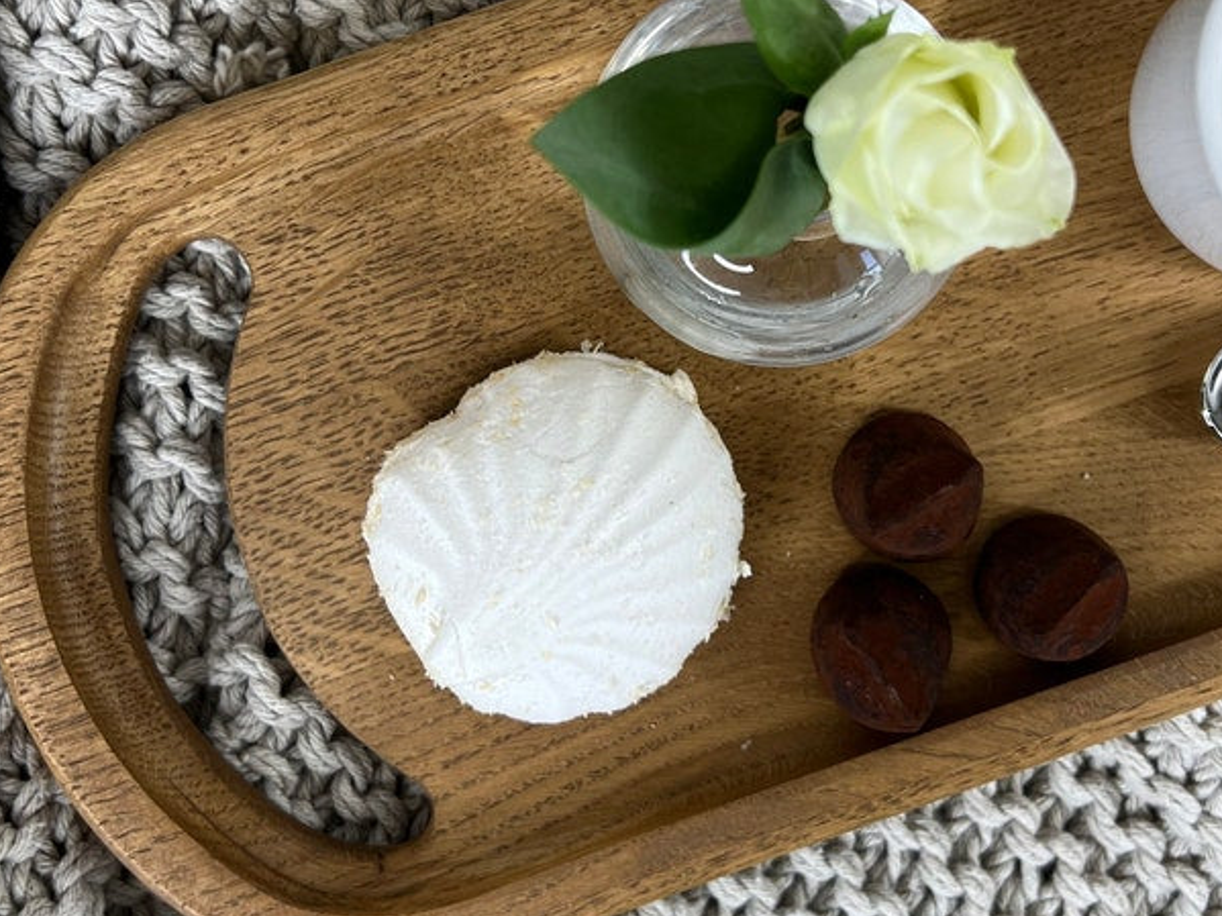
1. The small glass vase seen at column 794, row 278 — depth in mm?
433
2. Is distance camera to the chocolate truffle seen at column 882, row 647 smaller than 300 millimetres? Yes or no?
No.
3. Find the distance between point column 902, row 731 and the camera. [mm]
469
4. So how far away from us is the green leaf seen at column 672, row 141 in this picture in mm?
364
5. What's the distance to the white rose seen at column 937, row 151 from the camera position in mm?
321
